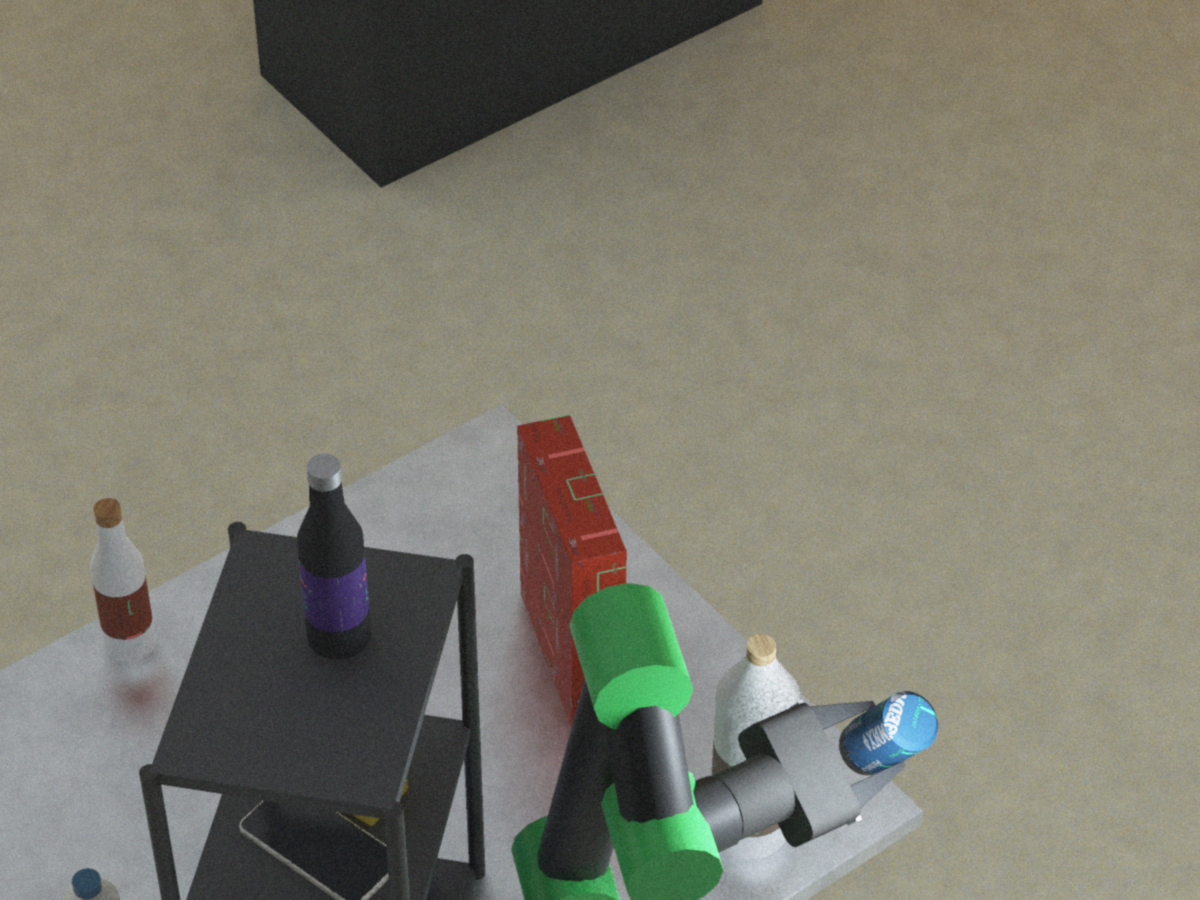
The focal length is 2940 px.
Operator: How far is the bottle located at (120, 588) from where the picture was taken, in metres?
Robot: 3.30
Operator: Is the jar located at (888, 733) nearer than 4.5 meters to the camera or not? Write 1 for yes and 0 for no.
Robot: 1
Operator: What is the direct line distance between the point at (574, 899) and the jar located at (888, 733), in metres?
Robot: 0.36
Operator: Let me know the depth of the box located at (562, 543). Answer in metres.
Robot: 3.15
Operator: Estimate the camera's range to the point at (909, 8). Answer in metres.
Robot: 5.39
